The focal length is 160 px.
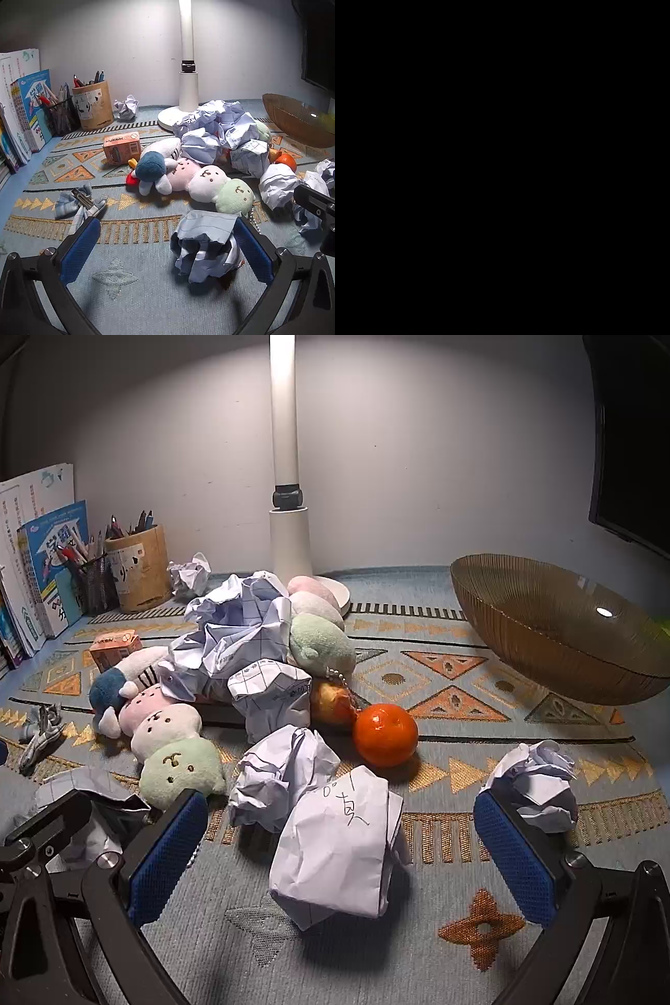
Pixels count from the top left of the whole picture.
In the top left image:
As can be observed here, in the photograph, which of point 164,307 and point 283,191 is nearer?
point 164,307

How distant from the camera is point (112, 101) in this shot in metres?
0.42

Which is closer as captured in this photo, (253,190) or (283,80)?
(253,190)

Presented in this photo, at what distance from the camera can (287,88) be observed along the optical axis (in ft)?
1.32

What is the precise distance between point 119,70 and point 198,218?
428 millimetres

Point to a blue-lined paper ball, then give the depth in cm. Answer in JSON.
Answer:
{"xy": [203, 247], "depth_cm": 9.5}

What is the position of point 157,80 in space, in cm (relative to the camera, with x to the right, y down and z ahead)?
(-2.8, -24.5, 39.7)

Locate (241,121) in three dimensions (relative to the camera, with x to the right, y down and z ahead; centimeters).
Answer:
(10.6, -6.7, 20.2)

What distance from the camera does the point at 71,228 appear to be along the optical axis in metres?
0.15

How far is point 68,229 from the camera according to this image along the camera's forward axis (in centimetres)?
15.6

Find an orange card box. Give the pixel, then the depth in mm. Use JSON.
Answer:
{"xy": [122, 148], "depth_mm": 232}

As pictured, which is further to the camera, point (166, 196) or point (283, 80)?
point (283, 80)

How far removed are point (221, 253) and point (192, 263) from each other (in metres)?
0.02

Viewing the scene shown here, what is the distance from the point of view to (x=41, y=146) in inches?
13.18

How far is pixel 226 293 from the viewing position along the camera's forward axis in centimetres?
9.9

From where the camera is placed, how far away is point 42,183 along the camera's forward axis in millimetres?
225

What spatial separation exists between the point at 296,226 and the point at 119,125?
0.41 m

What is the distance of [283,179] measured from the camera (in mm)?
144

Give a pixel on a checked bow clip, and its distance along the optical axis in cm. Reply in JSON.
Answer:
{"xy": [77, 206], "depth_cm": 17.6}

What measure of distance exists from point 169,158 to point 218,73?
36.2 centimetres
